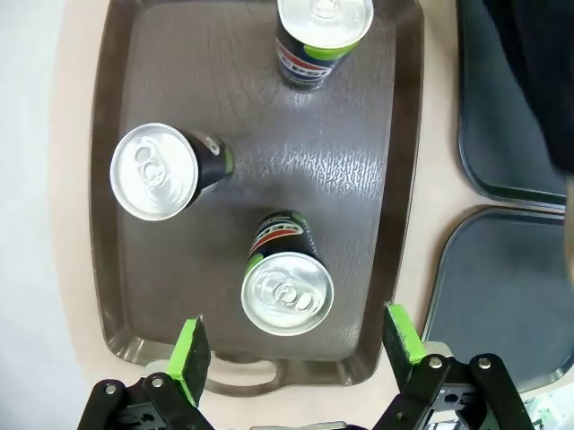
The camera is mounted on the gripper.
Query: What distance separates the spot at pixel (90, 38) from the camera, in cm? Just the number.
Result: 23.5
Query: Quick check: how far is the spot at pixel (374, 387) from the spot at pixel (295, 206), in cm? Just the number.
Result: 23.5
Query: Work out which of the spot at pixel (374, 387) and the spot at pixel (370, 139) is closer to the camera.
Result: spot at pixel (370, 139)
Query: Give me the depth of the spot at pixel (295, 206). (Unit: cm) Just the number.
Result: 28.5
